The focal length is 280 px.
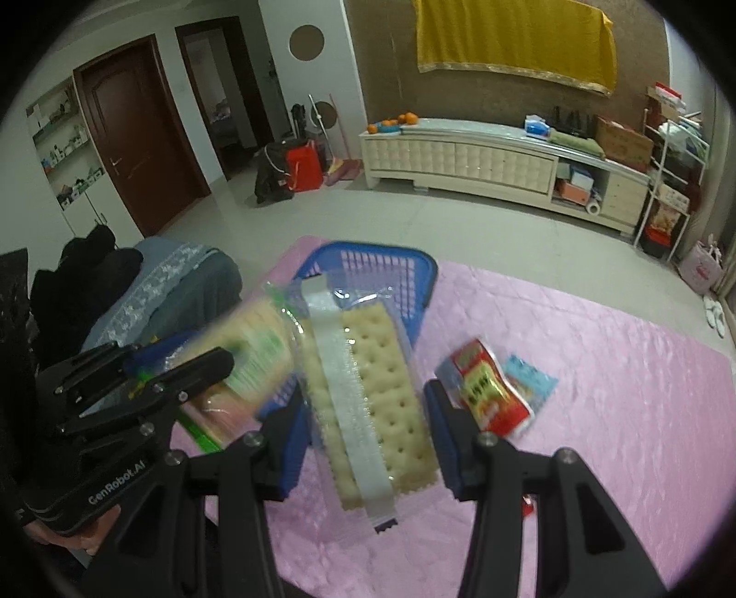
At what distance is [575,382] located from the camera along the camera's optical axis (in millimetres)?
315

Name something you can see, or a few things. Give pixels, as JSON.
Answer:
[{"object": "clear cracker pack", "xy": [369, 394]}]

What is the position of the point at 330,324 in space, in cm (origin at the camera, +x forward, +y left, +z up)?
(11.7, 1.6, -0.5)

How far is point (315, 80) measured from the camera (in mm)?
1455

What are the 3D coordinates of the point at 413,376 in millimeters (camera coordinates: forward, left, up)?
(113, -18, -27)

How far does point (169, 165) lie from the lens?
6.207ft

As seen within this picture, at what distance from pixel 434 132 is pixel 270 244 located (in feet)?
3.57

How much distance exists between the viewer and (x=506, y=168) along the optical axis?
1.21 m

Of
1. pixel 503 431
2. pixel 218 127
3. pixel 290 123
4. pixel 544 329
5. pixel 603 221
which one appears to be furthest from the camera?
pixel 218 127

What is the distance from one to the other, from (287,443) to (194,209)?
2.87 m

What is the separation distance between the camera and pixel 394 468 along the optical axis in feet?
0.31

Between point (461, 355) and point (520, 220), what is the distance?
4.165 feet

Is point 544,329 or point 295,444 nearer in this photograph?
point 295,444

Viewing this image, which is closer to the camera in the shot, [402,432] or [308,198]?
[402,432]

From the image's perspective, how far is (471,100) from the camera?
4.136 feet

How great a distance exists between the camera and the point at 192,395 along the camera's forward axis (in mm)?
113

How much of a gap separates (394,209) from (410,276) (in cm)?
123.7

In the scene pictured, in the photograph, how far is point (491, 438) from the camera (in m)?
0.07
